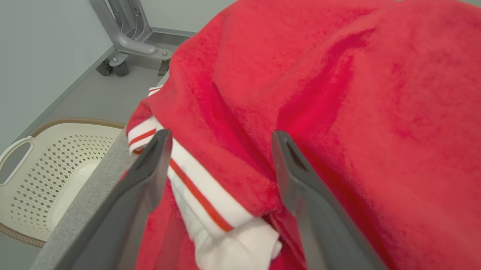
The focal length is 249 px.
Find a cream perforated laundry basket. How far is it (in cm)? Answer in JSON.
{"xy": [41, 177], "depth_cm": 53.7}
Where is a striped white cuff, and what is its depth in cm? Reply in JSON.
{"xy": [213, 213], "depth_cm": 10.2}
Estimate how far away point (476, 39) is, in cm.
12.2
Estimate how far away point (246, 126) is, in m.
0.12
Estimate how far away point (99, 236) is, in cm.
6.2
